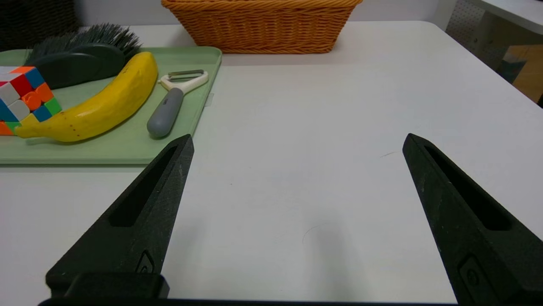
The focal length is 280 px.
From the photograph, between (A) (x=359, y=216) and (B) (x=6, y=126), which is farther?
(B) (x=6, y=126)

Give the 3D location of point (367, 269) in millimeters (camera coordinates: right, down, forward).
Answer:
(63, 77, 185)

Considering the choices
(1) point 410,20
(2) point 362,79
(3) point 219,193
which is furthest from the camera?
(1) point 410,20

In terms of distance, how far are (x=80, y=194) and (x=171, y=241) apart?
10.3 cm

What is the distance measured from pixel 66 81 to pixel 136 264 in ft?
1.368

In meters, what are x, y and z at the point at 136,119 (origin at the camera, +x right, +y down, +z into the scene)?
(-0.158, -0.041, 0.316)

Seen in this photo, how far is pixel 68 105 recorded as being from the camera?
342 mm

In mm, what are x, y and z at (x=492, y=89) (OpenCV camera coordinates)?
(282, -84, 351)

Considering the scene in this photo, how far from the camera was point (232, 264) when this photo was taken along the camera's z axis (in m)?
0.190

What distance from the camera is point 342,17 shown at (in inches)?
15.27

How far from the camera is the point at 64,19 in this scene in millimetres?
506

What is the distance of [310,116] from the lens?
31.6 centimetres

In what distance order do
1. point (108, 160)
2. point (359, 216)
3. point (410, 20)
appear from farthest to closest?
point (410, 20)
point (108, 160)
point (359, 216)

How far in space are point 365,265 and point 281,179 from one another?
0.097 m

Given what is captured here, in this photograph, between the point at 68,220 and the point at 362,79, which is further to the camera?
the point at 362,79

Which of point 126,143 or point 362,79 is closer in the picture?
point 126,143

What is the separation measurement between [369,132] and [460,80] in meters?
0.190

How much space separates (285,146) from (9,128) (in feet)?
0.969

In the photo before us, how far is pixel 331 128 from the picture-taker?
30.0 centimetres

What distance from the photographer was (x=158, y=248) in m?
0.083

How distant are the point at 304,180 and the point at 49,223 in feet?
0.689

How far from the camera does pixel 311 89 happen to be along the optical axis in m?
0.362

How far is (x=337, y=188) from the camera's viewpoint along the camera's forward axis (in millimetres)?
237
